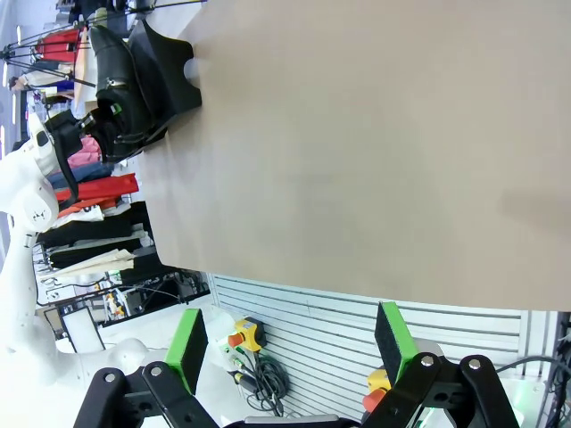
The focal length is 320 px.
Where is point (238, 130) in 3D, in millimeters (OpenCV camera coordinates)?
(-86, -161, 568)

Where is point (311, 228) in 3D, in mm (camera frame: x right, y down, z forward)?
(38, 14, 481)

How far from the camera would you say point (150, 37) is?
56.5 cm

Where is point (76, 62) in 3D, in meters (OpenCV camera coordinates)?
(-2.342, -1.747, 2.776)

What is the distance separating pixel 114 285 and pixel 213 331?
2.139 metres

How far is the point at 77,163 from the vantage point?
1764mm

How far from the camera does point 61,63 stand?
2923 millimetres

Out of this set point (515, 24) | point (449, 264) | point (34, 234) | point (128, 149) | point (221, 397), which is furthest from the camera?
point (221, 397)

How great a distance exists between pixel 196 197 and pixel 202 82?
0.269 metres

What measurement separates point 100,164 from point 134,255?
64.4cm

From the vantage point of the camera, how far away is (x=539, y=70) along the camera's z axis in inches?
8.13

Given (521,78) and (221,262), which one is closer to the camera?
(521,78)

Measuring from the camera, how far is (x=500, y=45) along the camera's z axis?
22.8 cm

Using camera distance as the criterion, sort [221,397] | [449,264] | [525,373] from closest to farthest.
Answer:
[449,264]
[525,373]
[221,397]

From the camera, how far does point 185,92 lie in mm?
620

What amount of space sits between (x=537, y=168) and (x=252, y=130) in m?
0.435

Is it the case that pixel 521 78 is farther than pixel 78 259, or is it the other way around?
pixel 78 259

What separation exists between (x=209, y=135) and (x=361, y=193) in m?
0.388

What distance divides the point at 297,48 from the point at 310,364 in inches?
28.43

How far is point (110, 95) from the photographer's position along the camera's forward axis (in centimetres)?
54.8

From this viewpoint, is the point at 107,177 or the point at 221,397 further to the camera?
the point at 107,177

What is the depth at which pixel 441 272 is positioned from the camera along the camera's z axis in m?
0.336

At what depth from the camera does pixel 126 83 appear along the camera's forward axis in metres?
0.558
